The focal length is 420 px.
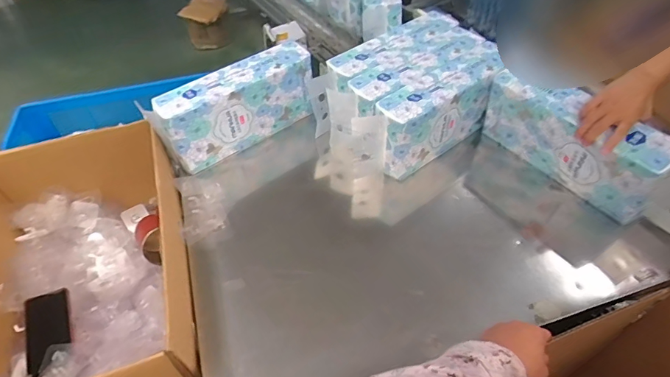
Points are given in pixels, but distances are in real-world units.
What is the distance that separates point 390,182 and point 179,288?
18.71 inches

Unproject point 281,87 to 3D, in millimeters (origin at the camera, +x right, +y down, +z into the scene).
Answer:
(-117, -220, 932)

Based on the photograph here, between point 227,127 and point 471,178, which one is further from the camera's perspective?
point 471,178

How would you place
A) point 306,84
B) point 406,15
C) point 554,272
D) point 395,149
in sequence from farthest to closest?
point 406,15 → point 306,84 → point 395,149 → point 554,272

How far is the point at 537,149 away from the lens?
852 millimetres

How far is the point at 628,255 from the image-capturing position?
74.0 centimetres

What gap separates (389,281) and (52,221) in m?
0.76

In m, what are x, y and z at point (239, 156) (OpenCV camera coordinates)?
(-0.219, -0.074, 0.976)

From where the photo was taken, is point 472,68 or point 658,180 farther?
point 472,68

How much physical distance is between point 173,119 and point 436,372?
65.5cm

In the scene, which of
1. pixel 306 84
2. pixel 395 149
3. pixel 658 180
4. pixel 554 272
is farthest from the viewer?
pixel 306 84

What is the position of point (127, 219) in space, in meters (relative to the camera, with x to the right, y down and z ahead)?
(-0.492, 0.072, 1.004)

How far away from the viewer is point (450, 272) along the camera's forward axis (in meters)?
0.74

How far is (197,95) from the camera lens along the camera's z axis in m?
0.85

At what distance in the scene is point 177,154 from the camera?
89.1cm

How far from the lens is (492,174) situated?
99.5 cm

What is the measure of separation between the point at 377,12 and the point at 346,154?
0.33 m

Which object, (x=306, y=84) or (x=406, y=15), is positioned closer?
(x=306, y=84)

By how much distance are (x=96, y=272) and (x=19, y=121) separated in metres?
1.09

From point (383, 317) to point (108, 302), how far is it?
587 mm

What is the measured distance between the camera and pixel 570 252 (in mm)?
871

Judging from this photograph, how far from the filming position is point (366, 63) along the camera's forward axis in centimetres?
90.6

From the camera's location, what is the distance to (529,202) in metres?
0.94
